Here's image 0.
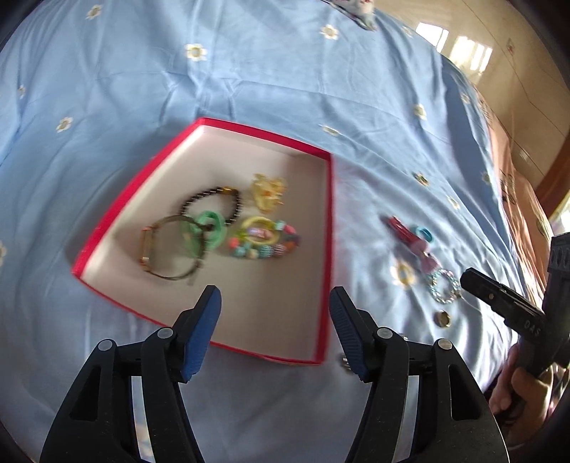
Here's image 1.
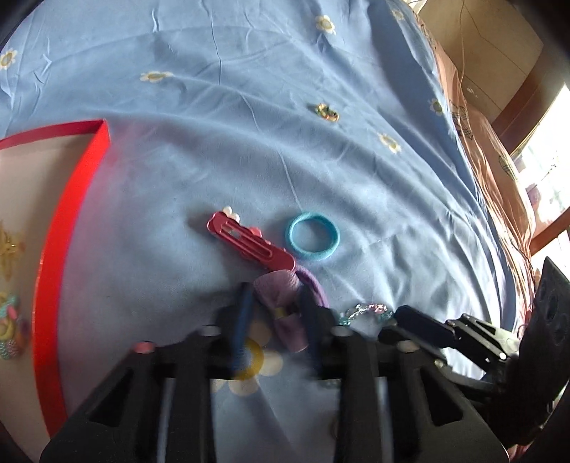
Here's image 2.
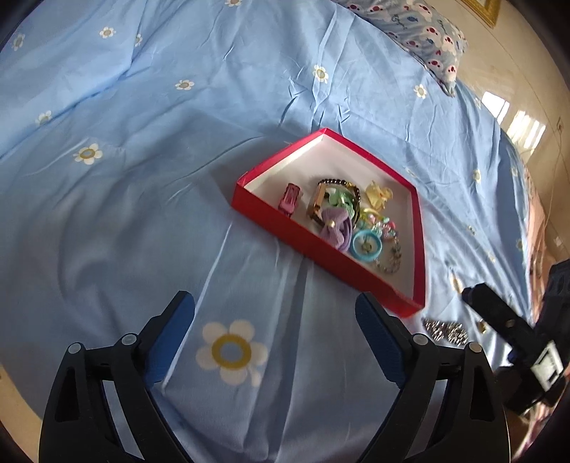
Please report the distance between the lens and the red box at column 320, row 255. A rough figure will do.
Somewhere near 184 mm.
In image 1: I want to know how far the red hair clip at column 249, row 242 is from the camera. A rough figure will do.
About 131 mm.
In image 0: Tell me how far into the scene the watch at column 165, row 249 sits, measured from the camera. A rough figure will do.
184 mm from the camera.
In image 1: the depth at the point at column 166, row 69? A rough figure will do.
Looks like 201 mm.
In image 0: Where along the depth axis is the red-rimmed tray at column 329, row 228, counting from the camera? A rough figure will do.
223 mm.
